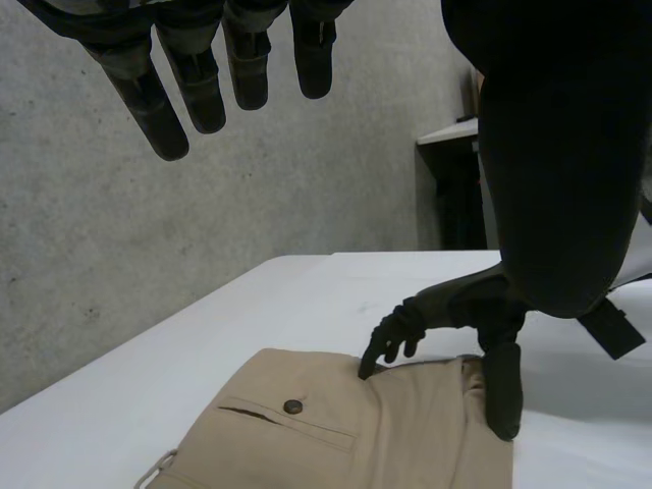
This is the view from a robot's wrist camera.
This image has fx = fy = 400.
Question: How far into the scene is the garment at 336,433, counting from the camera? Measure in inches.
Answer: About 13.5 inches

Question: What depth would a depth sensor at the camera report for point 286,343? Measure in inches.
Answer: About 21.4 inches

Question: Is point 17,266 more distant from the camera than 40 inches? Reply YES or NO.
Answer: NO

